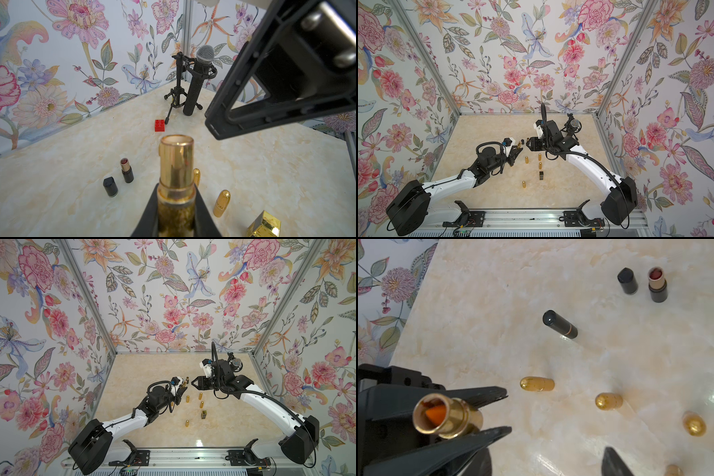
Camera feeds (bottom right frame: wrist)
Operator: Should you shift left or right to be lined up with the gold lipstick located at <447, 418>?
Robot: I'd say left.
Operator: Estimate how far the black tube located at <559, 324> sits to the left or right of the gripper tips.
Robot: Estimate: 0.6 inches to the right.
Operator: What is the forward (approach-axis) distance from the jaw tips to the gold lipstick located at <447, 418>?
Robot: About 0.8 inches.
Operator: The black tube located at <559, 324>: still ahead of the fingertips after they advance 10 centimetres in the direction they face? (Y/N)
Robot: Y
